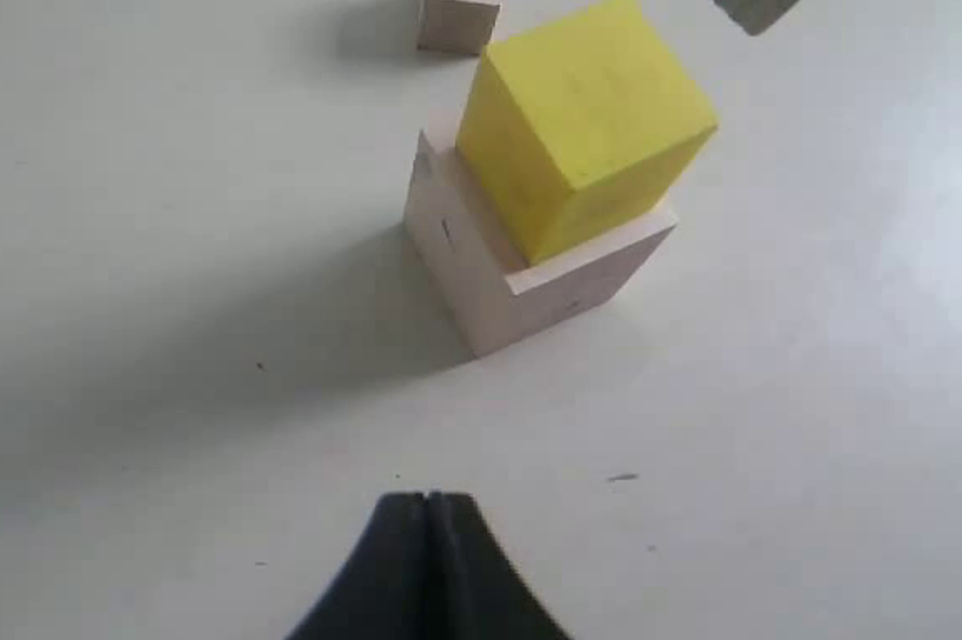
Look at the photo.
Distance of the medium wooden cube near 504,299 from the lens in centimeters? Just the number. 31.8
Depth of the yellow cube near 586,119 from the viewer in centimeters? Just the number. 26.4
Quick check: the yellow cube near 586,119 wider than 6 centimeters? Yes.
Measure the yellow cube near 586,119 to the medium wooden cube near 504,299, straight line. I need it in centimeters. Just the number. 8.0
